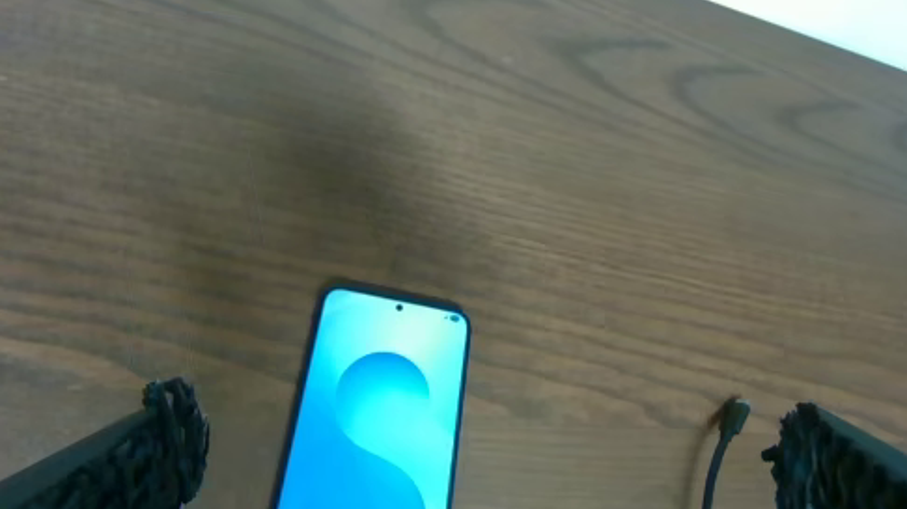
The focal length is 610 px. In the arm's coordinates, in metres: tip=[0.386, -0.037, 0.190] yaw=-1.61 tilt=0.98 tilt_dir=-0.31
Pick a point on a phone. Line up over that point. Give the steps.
Phone: pixel (366, 472)
Spot straight below the gripper: (317, 497)
Offset right in the picture ~ 0.020 m
Offset up in the picture ~ 0.010 m
Picture right, in the arm's axes = (cos(yaw), sin(yaw)) = (cos(-1.61), sin(-1.61)) = (-0.039, -0.999)
Picture up, in the arm's axes = (-sin(yaw), cos(yaw)) = (0.999, -0.039)
Move = offset right * picture right + offset up * picture up = 0.020 * (-0.039, -0.999) + 0.010 * (0.999, -0.039) = (0.009, -0.020) m
Goal = tip + move = (0.386, -0.037) + (0.009, -0.020) = (0.395, -0.057) m
Length of the move = sqrt(0.009**2 + (-0.020)**2) = 0.022 m
Lined up already (within 0.02 m)? 0.022 >= 0.02, so no
